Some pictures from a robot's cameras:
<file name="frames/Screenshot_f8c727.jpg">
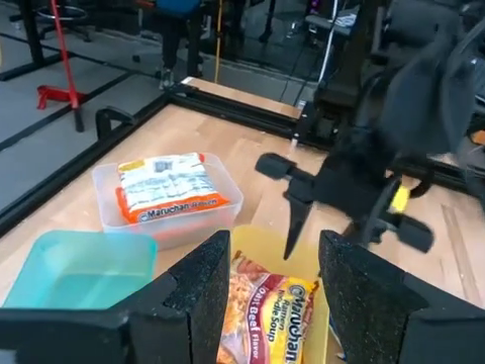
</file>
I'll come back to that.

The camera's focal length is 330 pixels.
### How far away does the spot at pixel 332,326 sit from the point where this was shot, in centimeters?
38.1 centimetres.

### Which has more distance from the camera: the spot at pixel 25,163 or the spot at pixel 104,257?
The spot at pixel 25,163.

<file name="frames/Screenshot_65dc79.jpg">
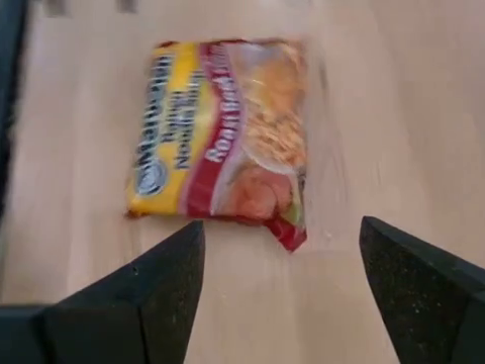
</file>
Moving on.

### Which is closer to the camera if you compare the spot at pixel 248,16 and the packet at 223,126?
The packet at 223,126.

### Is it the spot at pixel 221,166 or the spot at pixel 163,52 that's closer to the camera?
The spot at pixel 221,166.

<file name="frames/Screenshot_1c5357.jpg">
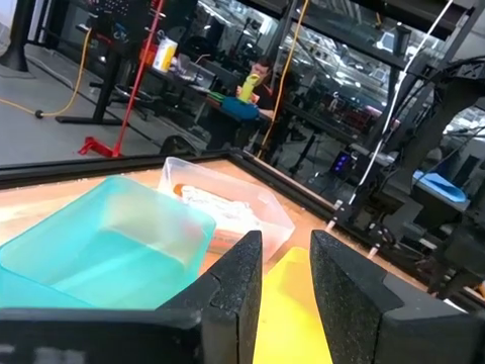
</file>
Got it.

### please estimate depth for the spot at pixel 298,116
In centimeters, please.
348.6 centimetres.

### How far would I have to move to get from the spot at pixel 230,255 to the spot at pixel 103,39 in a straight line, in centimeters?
263.8 centimetres.

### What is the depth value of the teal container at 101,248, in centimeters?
35.2 centimetres.

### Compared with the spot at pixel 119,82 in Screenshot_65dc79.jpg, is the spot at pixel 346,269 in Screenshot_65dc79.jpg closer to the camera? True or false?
True.

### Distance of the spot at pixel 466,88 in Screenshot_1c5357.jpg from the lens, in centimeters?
59.6 centimetres.

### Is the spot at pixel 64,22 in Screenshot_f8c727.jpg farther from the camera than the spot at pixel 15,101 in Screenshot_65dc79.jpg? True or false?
True.

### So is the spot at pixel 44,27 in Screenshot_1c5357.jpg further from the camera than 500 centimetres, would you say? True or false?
False.

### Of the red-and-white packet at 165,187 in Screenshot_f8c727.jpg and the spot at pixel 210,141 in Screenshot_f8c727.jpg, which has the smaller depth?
The red-and-white packet at 165,187 in Screenshot_f8c727.jpg.

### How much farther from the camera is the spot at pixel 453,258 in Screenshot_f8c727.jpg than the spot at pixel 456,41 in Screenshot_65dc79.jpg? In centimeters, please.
28.7 centimetres.

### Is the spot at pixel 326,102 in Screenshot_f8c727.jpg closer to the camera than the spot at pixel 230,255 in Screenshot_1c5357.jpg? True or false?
False.

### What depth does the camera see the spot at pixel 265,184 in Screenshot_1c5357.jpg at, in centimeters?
80.9 centimetres.

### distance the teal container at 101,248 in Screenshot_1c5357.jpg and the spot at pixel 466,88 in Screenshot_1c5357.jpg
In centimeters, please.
66.9 centimetres.

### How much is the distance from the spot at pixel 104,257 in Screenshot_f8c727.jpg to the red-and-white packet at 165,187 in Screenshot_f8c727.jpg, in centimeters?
11.4 centimetres.

